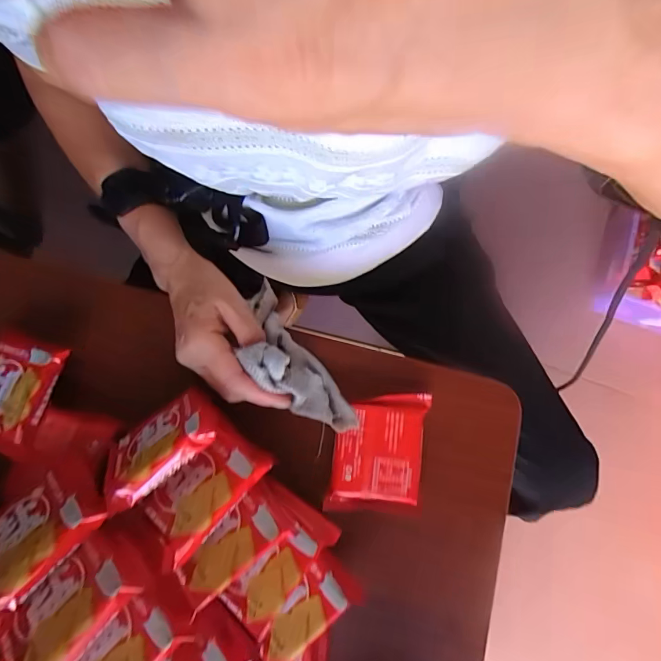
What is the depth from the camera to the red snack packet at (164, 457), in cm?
30.3
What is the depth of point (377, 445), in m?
0.327
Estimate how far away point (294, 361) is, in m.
0.300
